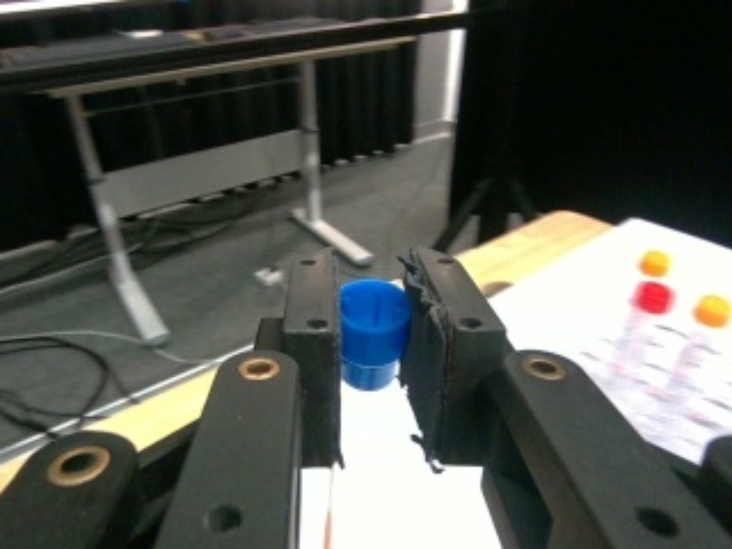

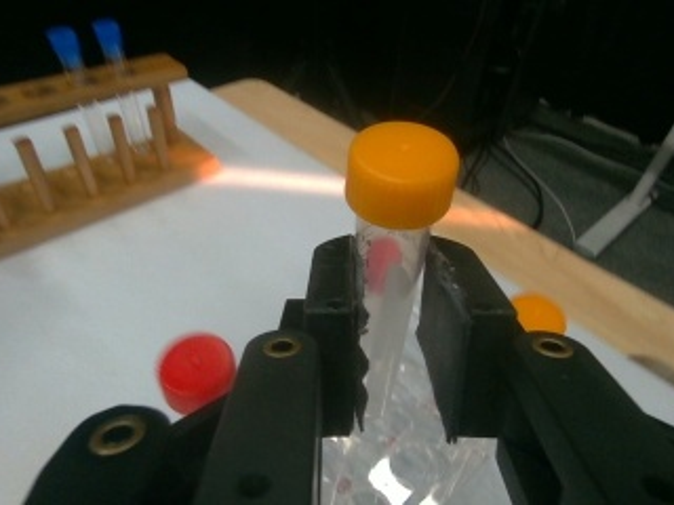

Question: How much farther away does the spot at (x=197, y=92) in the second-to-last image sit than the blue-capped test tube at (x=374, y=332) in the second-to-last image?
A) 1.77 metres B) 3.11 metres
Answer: A) 1.77 metres

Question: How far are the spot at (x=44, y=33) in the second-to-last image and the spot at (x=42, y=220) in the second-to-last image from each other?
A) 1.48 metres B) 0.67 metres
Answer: B) 0.67 metres

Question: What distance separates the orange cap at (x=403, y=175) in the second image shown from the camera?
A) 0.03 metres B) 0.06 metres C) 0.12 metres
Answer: B) 0.06 metres

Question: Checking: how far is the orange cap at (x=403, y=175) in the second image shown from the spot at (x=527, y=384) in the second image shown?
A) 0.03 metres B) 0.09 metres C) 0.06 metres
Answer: A) 0.03 metres

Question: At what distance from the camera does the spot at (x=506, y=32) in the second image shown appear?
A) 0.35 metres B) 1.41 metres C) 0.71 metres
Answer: B) 1.41 metres

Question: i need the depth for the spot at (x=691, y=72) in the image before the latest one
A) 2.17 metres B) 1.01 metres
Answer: B) 1.01 metres

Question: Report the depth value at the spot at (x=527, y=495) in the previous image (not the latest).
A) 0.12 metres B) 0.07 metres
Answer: B) 0.07 metres

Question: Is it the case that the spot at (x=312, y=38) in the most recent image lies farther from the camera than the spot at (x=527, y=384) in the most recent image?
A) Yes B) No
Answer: A) Yes

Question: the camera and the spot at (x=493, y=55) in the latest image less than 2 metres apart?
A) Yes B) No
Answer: A) Yes

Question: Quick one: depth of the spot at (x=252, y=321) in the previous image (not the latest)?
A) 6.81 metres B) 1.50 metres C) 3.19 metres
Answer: B) 1.50 metres

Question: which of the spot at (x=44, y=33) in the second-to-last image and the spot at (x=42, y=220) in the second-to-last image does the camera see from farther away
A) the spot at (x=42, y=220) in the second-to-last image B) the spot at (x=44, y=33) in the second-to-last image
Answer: A) the spot at (x=42, y=220) in the second-to-last image

